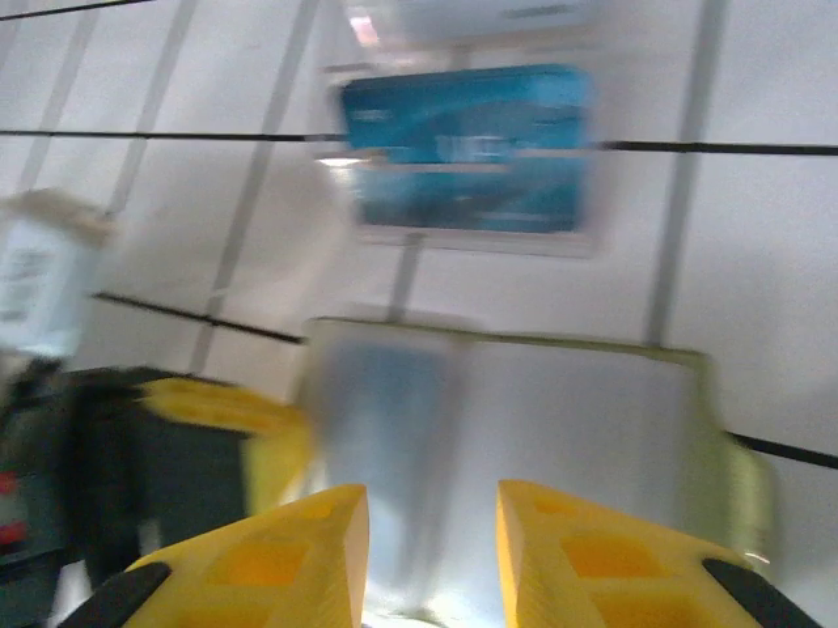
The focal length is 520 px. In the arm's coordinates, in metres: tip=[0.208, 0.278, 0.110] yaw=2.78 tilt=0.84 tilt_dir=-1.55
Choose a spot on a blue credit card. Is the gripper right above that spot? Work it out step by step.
Blue credit card: at (478, 147)
Going straight down, the gripper lands at: (539, 492)
Error right in the picture ≈ -0.003 m
Error up in the picture ≈ 0.115 m
Picture right, in the arm's axes = (cos(yaw), sin(yaw)) = (cos(2.78), sin(2.78)) = (-0.935, 0.354)
Picture up, in the arm's axes = (-sin(yaw), cos(yaw)) = (-0.354, -0.935)
Move = error right * picture right + error up * picture up = -0.003 * (-0.935, 0.354) + 0.115 * (-0.354, -0.935) = (-0.038, -0.109) m
New position = tip + move = (0.208, 0.278) + (-0.038, -0.109) = (0.170, 0.169) m
Length of the move = sqrt((-0.038)^2 + (-0.109)^2) = 0.115 m
Lined up (within 0.02 m)? 0.115 >= 0.02, so no
